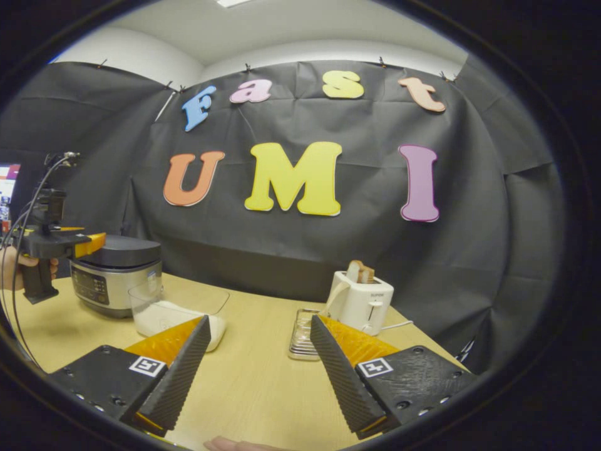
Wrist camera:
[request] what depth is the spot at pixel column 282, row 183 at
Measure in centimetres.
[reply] 74.2 cm.
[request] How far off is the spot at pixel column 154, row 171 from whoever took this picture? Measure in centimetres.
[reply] About 78.7 cm.
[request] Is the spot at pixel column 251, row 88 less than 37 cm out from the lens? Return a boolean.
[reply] False
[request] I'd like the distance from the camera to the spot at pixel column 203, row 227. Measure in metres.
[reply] The spot at pixel column 203, row 227 sits about 0.747 m away.
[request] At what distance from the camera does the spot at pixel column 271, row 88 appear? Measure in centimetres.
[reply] 81.1 cm.
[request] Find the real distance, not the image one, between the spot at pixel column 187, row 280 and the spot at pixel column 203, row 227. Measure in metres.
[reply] About 0.262 m apart.
